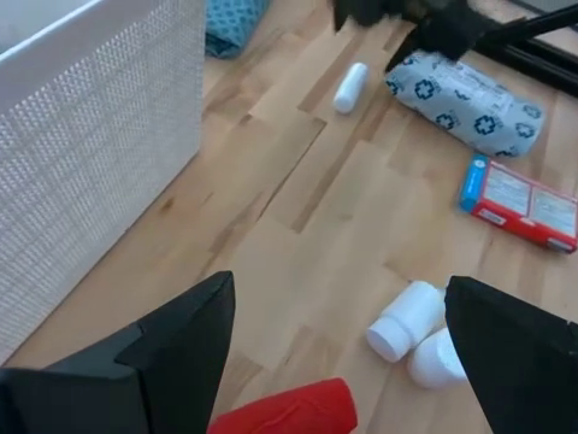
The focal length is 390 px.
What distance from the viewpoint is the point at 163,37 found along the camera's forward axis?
0.273 meters

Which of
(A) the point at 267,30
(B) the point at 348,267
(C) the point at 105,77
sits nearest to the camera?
(C) the point at 105,77

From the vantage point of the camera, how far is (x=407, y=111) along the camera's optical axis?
1.685 feet

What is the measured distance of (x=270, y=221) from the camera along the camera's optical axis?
40.2 cm

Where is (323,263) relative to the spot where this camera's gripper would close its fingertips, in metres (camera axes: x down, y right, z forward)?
(0.026, 0.019, 0.275)

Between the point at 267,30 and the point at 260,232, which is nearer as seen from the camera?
the point at 260,232

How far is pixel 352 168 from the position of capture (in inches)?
17.74

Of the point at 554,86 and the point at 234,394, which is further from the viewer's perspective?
the point at 554,86

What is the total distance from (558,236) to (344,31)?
1.343 feet

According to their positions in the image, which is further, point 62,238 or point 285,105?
point 285,105

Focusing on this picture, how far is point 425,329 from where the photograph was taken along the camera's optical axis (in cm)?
32.6

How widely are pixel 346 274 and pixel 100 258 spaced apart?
227 millimetres

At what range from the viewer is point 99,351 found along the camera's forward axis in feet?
0.210

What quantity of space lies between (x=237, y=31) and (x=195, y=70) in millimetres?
214

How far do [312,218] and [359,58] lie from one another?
0.287m

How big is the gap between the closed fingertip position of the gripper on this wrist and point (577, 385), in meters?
0.059

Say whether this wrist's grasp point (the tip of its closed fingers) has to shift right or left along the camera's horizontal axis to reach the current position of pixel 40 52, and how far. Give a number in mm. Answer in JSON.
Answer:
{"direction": "left", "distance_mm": 135}

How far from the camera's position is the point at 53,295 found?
12.42 inches

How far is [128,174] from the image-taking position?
325 millimetres

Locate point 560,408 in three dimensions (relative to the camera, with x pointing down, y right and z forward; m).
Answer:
(0.032, 0.046, 0.063)

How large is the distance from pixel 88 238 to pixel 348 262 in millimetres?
233

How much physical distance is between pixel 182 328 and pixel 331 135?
426 mm

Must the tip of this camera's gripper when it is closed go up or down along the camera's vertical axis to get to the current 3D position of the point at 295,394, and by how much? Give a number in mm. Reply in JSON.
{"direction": "down", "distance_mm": 114}

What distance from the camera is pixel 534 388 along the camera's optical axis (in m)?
0.069

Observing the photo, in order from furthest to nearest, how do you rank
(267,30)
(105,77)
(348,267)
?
(267,30) → (348,267) → (105,77)

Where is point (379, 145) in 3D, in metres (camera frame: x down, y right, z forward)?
(-0.088, 0.112, 0.476)

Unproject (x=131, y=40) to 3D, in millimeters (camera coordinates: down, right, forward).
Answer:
(-109, -97, 245)
